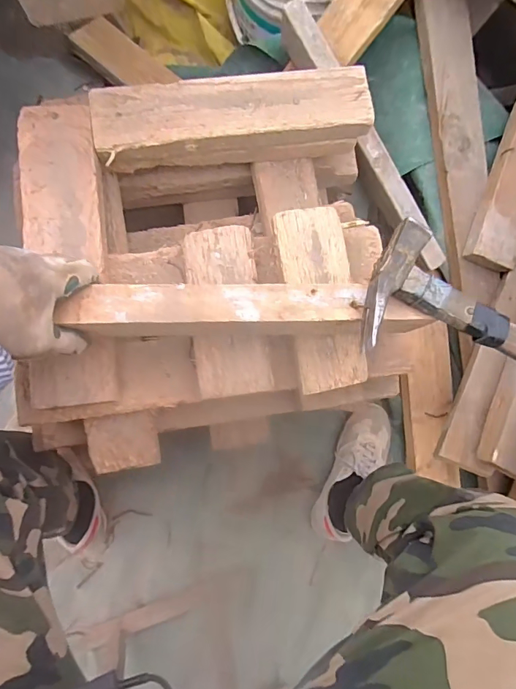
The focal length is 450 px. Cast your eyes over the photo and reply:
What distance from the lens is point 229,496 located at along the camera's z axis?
2.773 ft

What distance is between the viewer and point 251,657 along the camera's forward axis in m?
0.79

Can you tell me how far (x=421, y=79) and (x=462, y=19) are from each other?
4.02 inches

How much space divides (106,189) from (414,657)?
623mm

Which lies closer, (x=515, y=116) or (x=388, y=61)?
(x=515, y=116)

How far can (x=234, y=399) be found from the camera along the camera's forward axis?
63.2 centimetres

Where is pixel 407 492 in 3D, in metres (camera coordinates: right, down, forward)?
(0.202, 0.200, 0.603)

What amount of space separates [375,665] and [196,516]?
0.48 meters

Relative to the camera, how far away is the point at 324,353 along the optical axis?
0.53 m

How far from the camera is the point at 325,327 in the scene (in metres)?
0.54

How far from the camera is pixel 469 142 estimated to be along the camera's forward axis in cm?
78.2

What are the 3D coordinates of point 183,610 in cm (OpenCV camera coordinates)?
(-13.4, 47.9, 80.5)

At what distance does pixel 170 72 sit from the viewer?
0.91 m

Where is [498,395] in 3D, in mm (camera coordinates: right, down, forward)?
(372, 79, 691)

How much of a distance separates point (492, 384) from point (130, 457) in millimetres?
560

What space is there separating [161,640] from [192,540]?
0.576 ft

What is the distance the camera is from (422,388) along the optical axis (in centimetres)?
84.3

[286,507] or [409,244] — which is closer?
[409,244]

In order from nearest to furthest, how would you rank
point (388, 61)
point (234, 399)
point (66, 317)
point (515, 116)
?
point (66, 317) < point (234, 399) < point (515, 116) < point (388, 61)

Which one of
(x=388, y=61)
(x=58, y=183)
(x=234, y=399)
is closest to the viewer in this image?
(x=58, y=183)

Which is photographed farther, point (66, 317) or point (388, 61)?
point (388, 61)

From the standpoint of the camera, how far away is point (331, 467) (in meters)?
0.89

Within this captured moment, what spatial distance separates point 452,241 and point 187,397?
557 mm
